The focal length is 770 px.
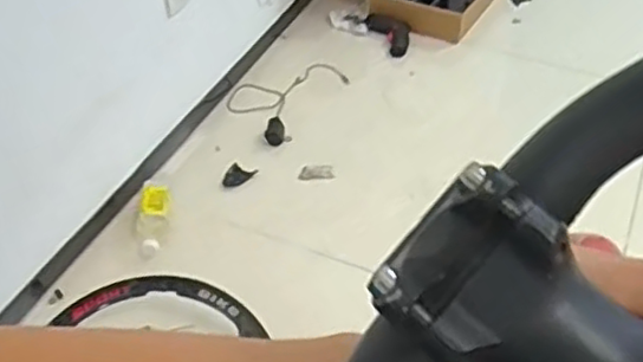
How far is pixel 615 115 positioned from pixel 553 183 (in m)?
0.022

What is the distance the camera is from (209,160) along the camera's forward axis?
1634mm

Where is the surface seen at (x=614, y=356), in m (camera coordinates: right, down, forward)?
(0.063, 0.038, 0.170)

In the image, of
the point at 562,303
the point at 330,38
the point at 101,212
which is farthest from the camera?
the point at 330,38

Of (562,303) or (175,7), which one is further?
(175,7)

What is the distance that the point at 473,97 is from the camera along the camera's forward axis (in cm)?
164.2

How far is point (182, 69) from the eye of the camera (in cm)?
170.5

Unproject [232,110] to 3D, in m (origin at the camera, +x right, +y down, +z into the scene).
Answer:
(-0.208, -0.164, 1.789)

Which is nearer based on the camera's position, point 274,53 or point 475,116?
point 475,116

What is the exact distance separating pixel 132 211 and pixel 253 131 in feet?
1.127

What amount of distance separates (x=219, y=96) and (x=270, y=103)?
0.120 meters

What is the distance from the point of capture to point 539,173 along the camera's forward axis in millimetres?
189

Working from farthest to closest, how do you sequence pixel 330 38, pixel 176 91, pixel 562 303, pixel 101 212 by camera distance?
pixel 330 38
pixel 176 91
pixel 101 212
pixel 562 303

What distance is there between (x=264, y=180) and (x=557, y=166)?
1421 millimetres

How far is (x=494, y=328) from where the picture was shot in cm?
17.5

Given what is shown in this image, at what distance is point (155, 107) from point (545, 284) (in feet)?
5.413

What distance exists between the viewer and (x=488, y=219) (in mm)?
178

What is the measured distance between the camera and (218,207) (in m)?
1.613

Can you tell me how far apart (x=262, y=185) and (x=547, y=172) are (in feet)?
4.664

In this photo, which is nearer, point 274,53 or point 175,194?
point 175,194

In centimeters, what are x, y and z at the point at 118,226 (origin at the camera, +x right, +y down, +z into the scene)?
(-38.8, 8.6, 146.8)

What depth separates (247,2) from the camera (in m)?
1.850

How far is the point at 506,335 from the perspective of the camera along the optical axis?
0.174m
